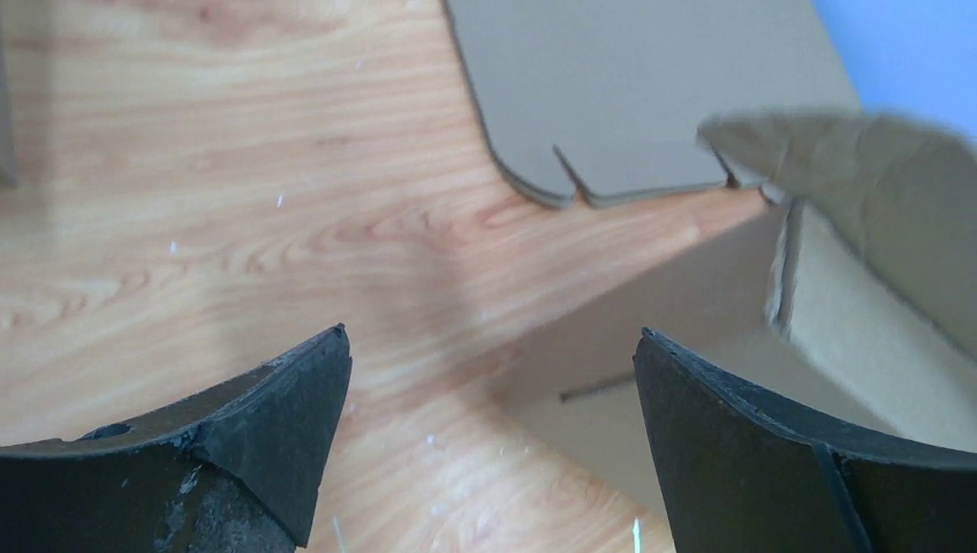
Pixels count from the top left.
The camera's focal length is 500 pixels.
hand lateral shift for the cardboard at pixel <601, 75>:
right: 9.7 centimeters
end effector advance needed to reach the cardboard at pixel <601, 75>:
35.6 centimeters
